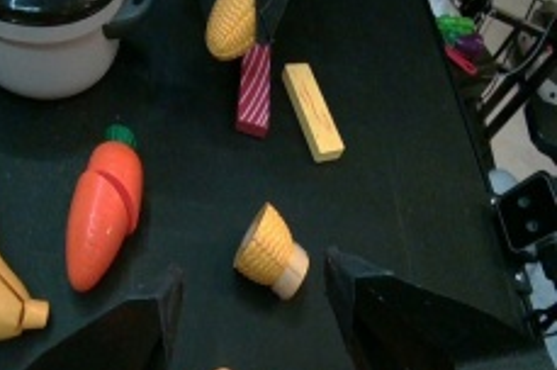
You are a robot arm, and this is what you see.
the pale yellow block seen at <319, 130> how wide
Roughly 2.7cm.
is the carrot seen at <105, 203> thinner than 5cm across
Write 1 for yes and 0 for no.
1
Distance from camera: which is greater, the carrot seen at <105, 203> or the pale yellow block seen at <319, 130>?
The pale yellow block lies farther out.
